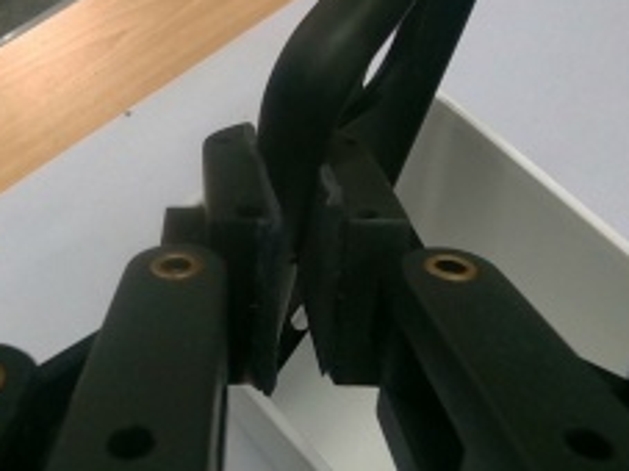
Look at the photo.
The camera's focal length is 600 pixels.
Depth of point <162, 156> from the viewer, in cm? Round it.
I'd estimate 27 cm.

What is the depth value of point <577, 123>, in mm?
Looks like 296 mm.

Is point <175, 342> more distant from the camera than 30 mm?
Yes.

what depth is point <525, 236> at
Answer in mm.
Depth: 182 mm.

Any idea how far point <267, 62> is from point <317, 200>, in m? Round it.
It's about 0.22 m.

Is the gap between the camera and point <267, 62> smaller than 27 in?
Yes.

